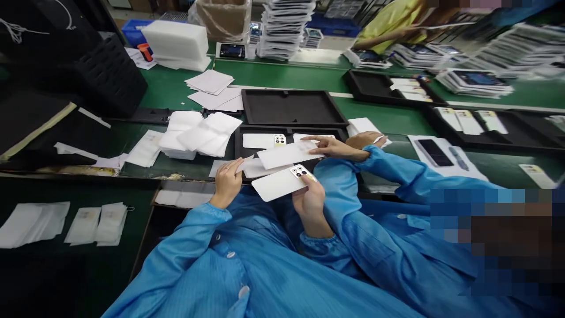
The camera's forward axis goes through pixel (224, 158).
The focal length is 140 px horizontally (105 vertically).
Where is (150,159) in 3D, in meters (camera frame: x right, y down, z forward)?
(-0.269, 0.003, 0.506)

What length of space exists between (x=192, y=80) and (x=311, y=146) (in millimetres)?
692

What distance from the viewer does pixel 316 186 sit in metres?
0.333

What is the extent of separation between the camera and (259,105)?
61.8 cm

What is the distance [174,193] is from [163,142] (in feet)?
1.315

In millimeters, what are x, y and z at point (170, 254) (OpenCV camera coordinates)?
(-117, 272, 300)

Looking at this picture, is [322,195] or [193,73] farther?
[193,73]

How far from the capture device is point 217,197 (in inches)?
15.38

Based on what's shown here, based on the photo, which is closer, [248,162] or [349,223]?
[349,223]

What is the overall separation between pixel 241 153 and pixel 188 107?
0.377 meters

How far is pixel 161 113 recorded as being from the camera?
0.590 metres

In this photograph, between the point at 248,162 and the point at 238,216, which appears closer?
the point at 248,162

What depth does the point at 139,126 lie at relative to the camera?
57.0 cm

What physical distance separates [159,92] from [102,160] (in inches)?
18.42

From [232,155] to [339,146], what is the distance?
31.6 centimetres

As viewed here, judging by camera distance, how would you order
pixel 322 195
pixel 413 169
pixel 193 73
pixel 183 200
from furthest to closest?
pixel 193 73, pixel 183 200, pixel 413 169, pixel 322 195

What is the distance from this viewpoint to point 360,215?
1.130ft

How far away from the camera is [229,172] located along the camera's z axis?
392 mm

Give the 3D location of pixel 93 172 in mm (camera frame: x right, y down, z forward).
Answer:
(-466, 61, 494)

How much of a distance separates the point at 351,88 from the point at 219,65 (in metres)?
0.798

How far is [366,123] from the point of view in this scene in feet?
1.964

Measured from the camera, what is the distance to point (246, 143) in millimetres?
531

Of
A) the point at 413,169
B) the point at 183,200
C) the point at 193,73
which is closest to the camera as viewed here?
the point at 413,169
